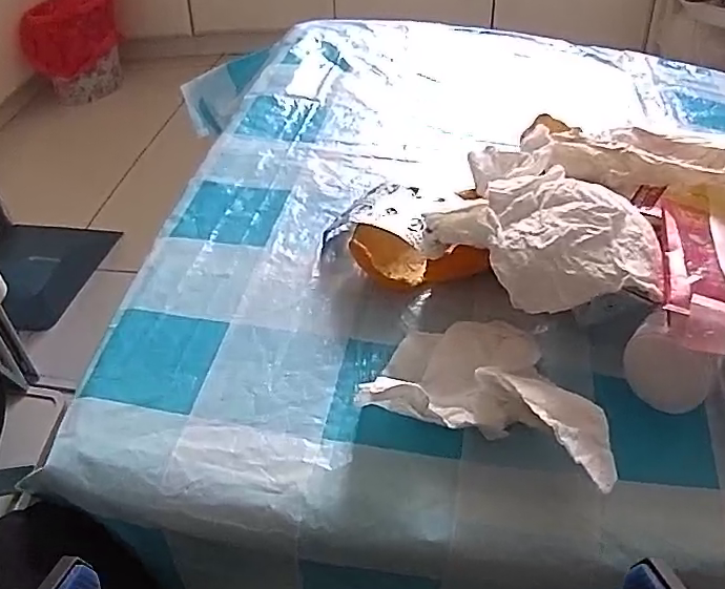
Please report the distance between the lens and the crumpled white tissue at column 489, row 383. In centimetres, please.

23.4 centimetres

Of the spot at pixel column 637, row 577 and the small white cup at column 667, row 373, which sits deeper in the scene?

The small white cup at column 667, row 373

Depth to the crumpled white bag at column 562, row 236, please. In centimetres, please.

23.2 centimetres

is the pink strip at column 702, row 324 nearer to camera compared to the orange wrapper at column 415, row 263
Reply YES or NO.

YES

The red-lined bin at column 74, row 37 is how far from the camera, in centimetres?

132.5 centimetres

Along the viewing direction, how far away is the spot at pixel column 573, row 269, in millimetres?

229 millimetres

